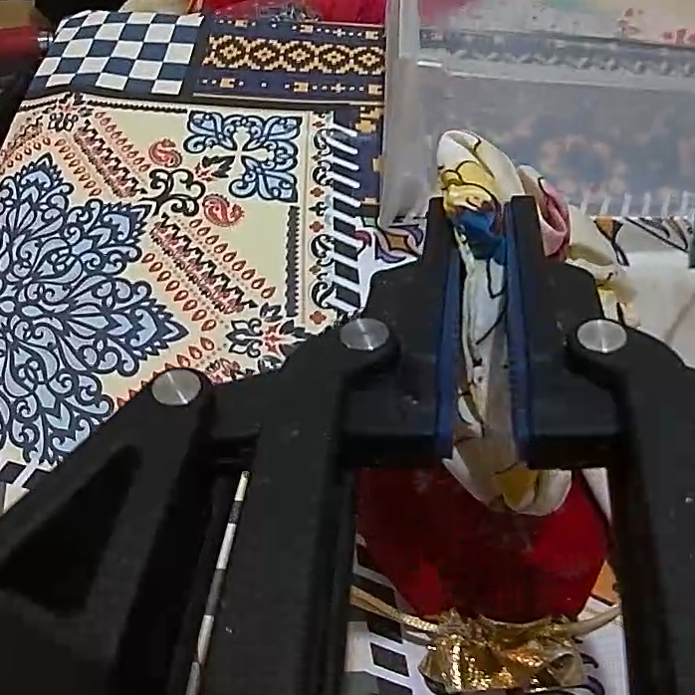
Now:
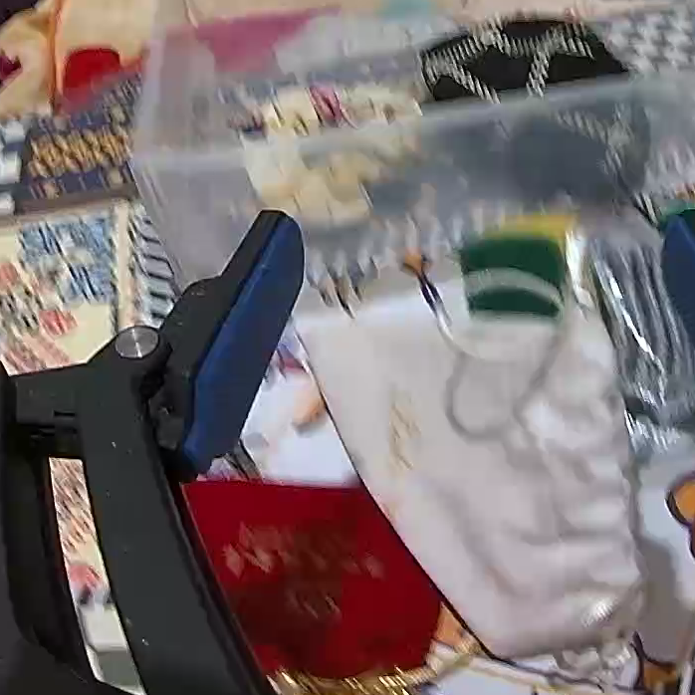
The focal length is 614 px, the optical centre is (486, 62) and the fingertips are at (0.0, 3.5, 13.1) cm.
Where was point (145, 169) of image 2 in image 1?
[421, 66]
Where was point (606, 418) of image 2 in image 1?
out of view
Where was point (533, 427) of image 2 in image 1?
out of view
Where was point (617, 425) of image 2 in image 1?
out of view
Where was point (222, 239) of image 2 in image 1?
[435, 160]
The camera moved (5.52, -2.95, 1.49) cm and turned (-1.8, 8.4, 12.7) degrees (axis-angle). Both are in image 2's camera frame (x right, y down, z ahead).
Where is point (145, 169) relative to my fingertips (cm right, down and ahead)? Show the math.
In image 1: (421, 66)
Lens distortion: too large to triangulate
Depth ≈ 16.4 cm
Right of the camera ≈ -10.4 cm
Down from the camera ≈ 3.3 cm
Offset = (right, down, depth) - fingertips = (-10.4, 3.3, 16.4) - (0.0, 3.5, 13.1) = (-10.4, -0.2, 3.3) cm
Between the fingers? no
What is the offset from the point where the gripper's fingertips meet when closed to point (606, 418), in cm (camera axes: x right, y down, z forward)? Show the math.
In image 1: out of view, so can't triangulate
Depth ≈ 12.7 cm
Right of the camera ≈ 2.9 cm
Down from the camera ≈ 8.5 cm
Offset = (right, down, depth) - fingertips = (2.9, 8.5, 12.7) - (0.0, 3.5, 13.1) = (2.9, 5.0, -0.4) cm
Between the fingers? no
